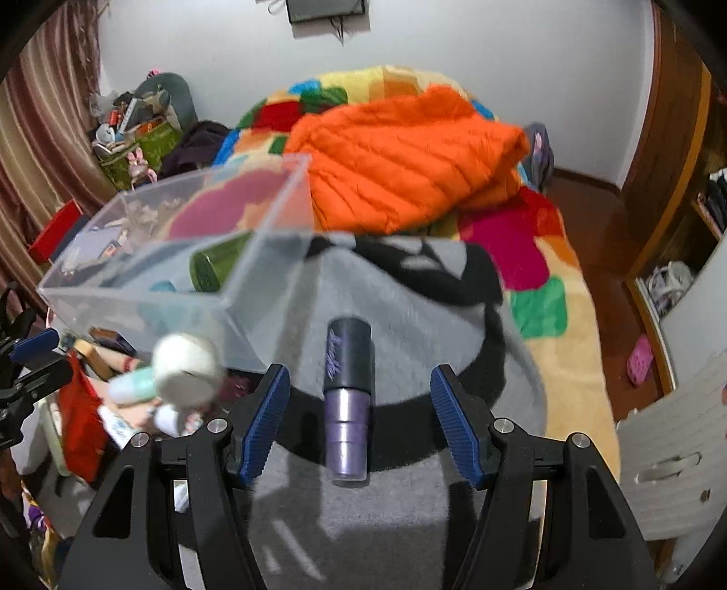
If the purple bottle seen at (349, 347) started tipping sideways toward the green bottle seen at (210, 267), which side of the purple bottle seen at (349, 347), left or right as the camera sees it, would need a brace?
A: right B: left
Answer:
B: left
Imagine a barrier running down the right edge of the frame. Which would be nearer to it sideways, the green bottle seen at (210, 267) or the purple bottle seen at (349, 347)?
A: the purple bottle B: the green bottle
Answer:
A: the purple bottle
